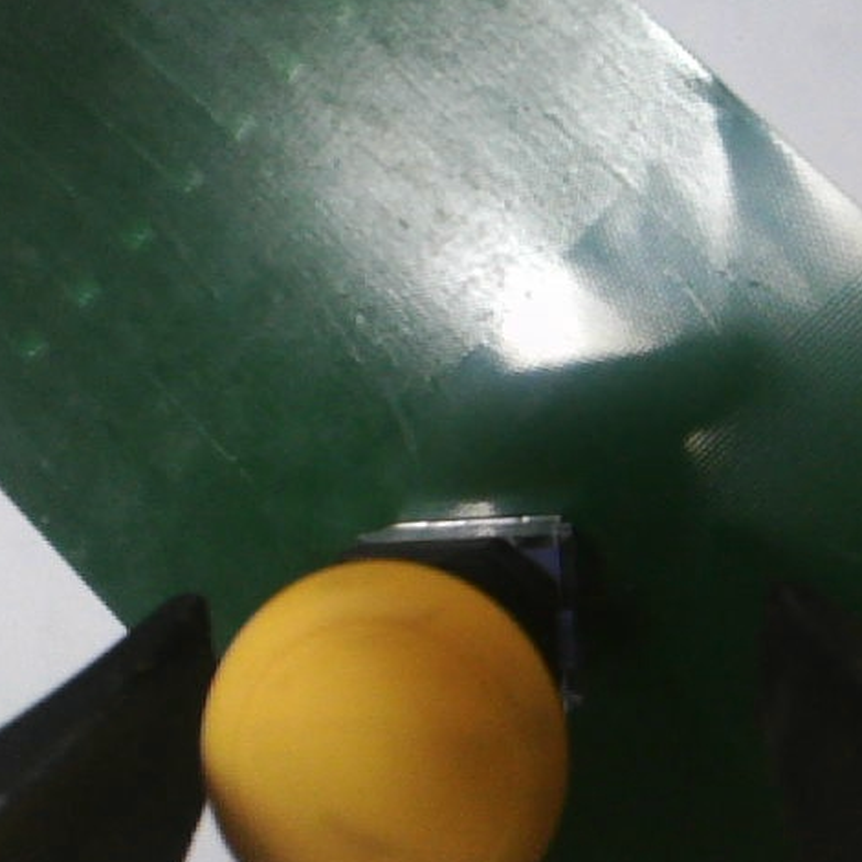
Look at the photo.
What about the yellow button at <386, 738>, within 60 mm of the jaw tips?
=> yes
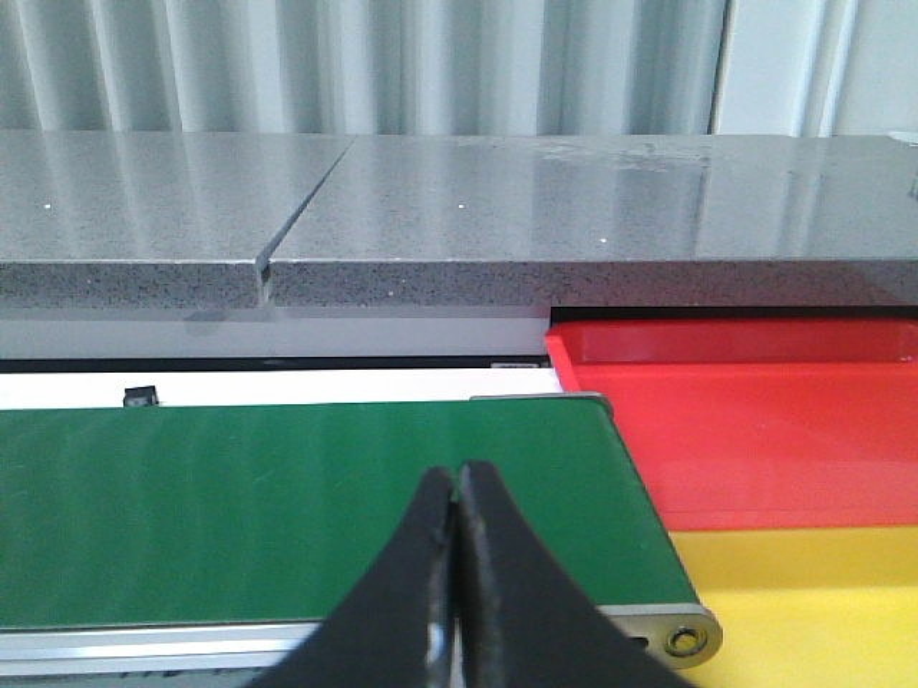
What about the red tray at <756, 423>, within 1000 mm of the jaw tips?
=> yes
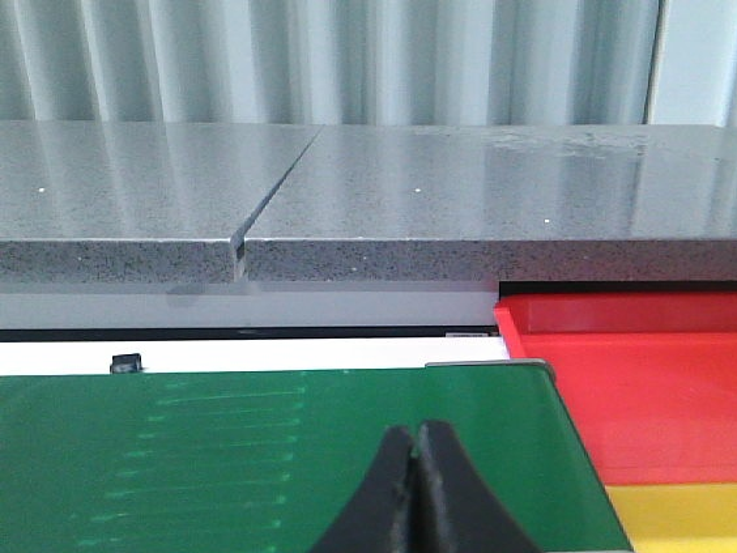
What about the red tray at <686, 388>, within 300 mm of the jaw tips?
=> no
